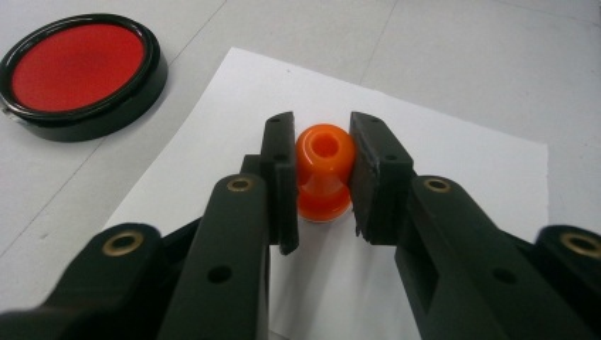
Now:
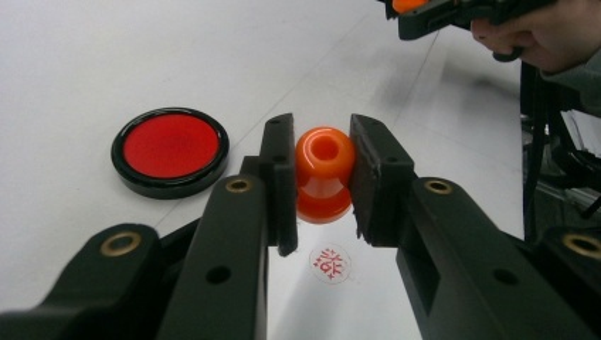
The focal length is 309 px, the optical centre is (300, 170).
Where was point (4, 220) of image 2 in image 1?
out of view
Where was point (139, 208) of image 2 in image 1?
[47, 158]
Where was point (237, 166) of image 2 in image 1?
[179, 82]
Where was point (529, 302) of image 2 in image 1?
on the gripper
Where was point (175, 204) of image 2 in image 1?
[95, 146]
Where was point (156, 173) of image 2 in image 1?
[56, 106]
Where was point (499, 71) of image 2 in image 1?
out of view
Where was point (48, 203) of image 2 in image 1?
out of view
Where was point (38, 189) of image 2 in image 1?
out of view
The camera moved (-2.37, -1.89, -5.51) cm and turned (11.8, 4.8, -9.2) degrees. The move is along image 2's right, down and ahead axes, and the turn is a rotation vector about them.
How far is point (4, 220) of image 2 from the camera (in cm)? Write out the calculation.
In image 1: out of view, so can't triangulate
Depth by eye ≈ 15.6 cm
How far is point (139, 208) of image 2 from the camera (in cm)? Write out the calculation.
In image 1: (47, 158)
Lens distortion: small
Without the rotation = (47, 158) rotated by (-11.8, -4.8, 9.2) degrees = (1, 177)
Parallax in x = 1 - 139 = -138 px
Pixels from centre = 1 - 300 = -299 px
Depth = (focal length · move right - pixels from centre · move ahead) / parallax = (309 · (-2.37) - (-299) · (-5.51)) / (-138) = (-732.33 - 1647.49) / (-138) = -2379.82 / (-138) = 17.2 cm
